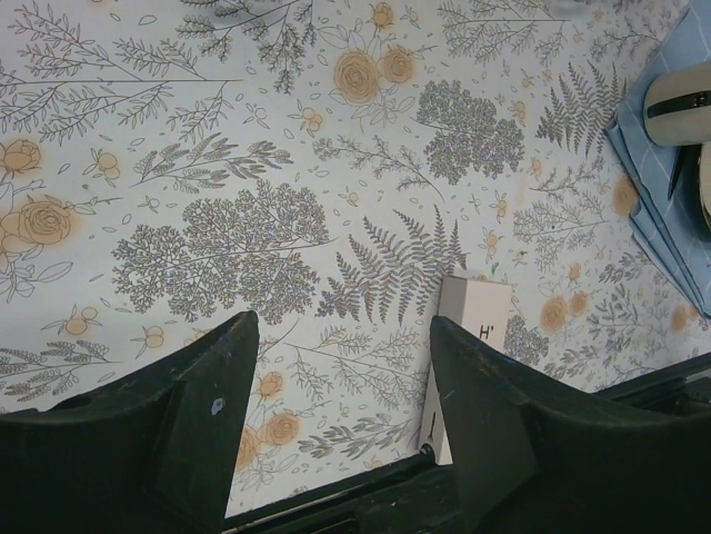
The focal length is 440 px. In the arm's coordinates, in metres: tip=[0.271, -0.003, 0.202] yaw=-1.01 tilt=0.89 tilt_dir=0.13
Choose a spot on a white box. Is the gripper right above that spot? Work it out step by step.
White box: at (478, 305)
Spot straight below the gripper: (226, 275)
Error right in the image ≈ 0.208 m
Error up in the image ≈ -0.032 m
Image right, in the arm's axes = (cos(yaw), sin(yaw)) = (cos(-1.01), sin(-1.01)) = (0.532, -0.847)
Image up, in the arm's axes = (-sin(yaw), cos(yaw)) = (0.847, 0.532)
Move = error right × image right + error up × image up = 0.208 × (0.532, -0.847) + (-0.032) × (0.847, 0.532) = (0.084, -0.193) m
Goal = tip + move = (0.271, -0.003) + (0.084, -0.193) = (0.355, -0.196) m
Length of the move = √(0.084² + (-0.193)²) = 0.210 m
Lined up (within 0.02 m)? 0.210 ≥ 0.02, so no
